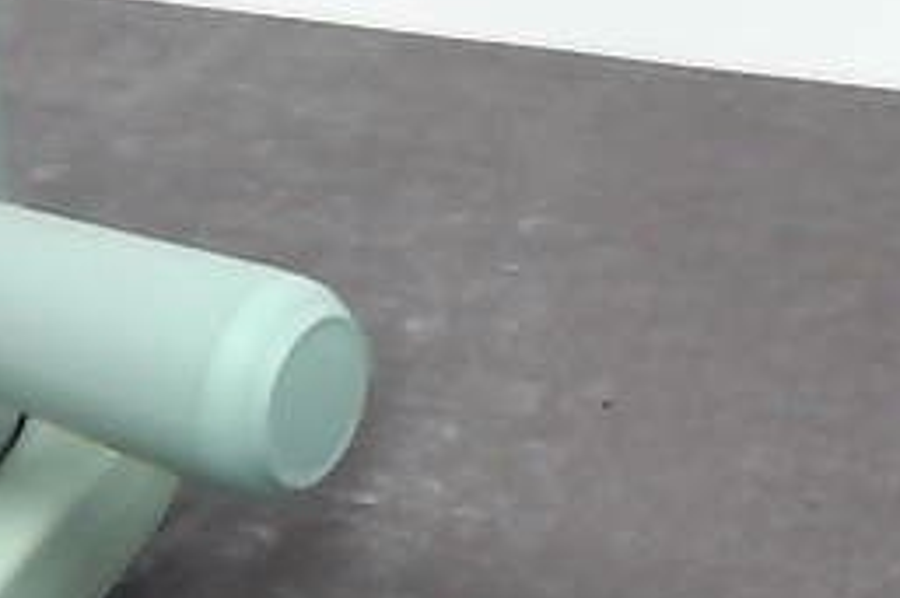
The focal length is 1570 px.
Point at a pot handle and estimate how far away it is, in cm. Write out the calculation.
Position in the image: (218, 368)
Opposite edges: (47, 418), (95, 224)
Apparent span = sqrt((95 - 47)^2 + (418 - 224)^2) = 200 px
True span ≈ 2.8 cm
Depth = focal length * true span / apparent span = 1570 * 2.8 / 200 = 22.0 cm
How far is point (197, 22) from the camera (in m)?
0.71
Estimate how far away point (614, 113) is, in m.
0.65
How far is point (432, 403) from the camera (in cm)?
43.6
